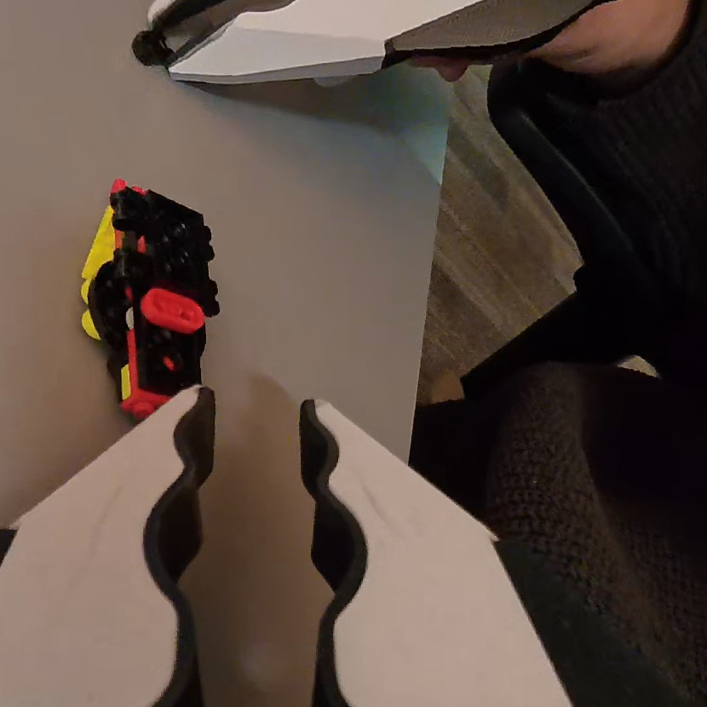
Query: Give me the depth of point (278, 146). Give it in mm. Write numbers in words.
Result: two hundred fifty-five millimetres
Query: Between point (288, 43) and point (278, 146), what's the distance? Give it in mm. Write numbers in words.
Result: forty-four millimetres
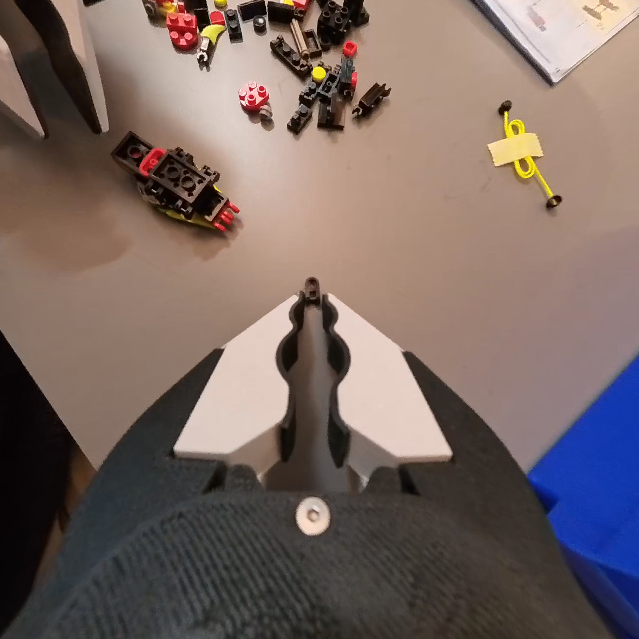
Query: Give me the depth of point (337, 479). Give it in mm. Write numbers in words.
Result: one hundred forty-seven millimetres
Query: Between point (511, 259) and point (423, 26), what's the distance? Give it in mm. Write numbers in words.
Result: one hundred sixty-three millimetres
